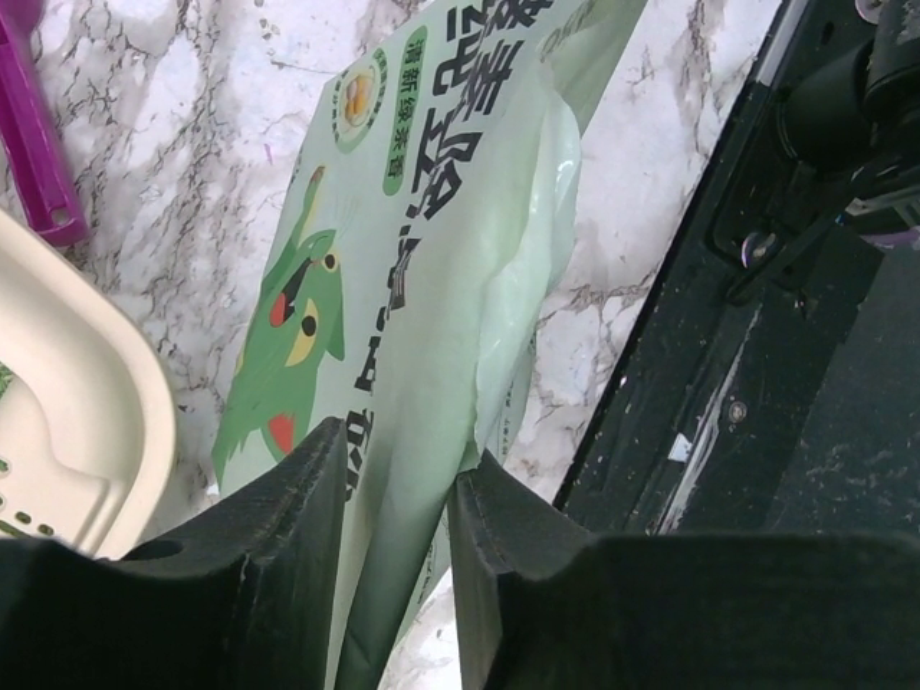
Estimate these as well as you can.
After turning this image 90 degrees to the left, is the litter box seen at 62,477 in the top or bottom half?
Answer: Bottom
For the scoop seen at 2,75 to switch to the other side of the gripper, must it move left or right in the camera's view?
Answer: Right
